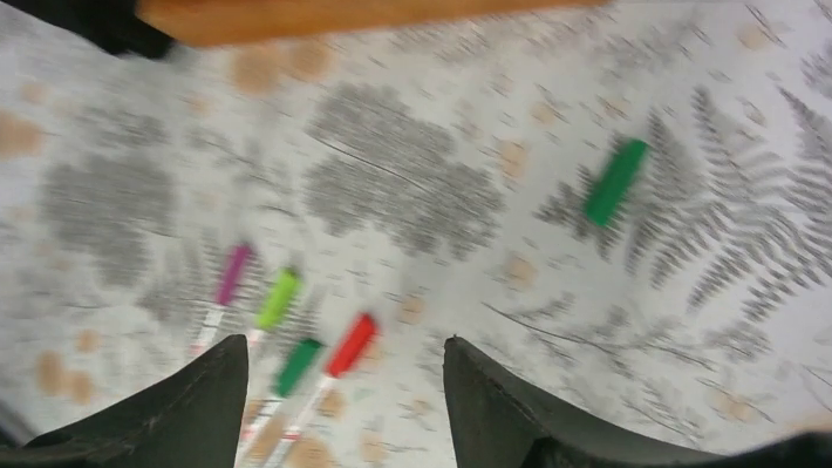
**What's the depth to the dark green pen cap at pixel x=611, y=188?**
about 23.6cm

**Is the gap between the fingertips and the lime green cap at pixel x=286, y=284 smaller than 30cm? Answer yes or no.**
yes

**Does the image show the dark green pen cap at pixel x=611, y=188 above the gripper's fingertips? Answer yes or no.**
yes

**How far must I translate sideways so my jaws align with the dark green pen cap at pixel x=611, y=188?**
12.3cm to the right

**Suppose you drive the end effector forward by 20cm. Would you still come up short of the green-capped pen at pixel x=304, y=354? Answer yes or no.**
no

